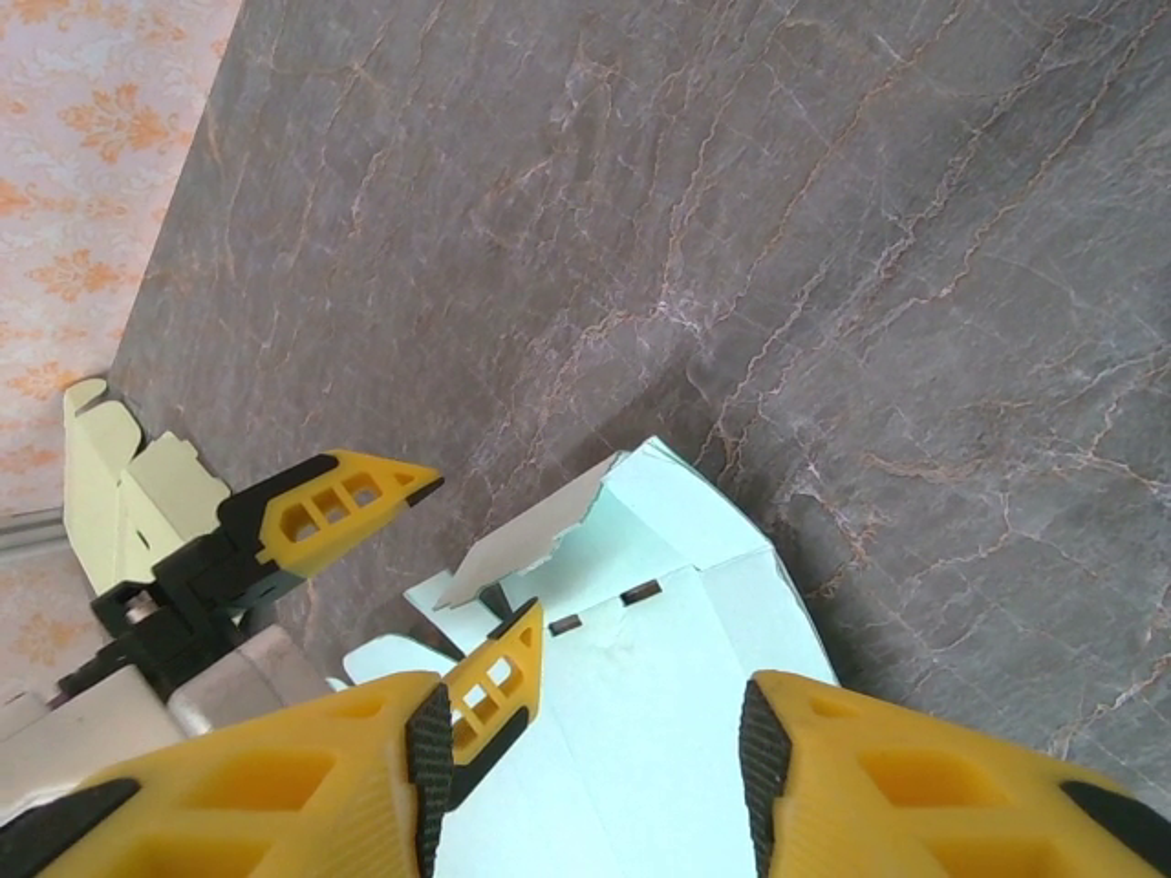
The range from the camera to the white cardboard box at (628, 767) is 27.2 cm.
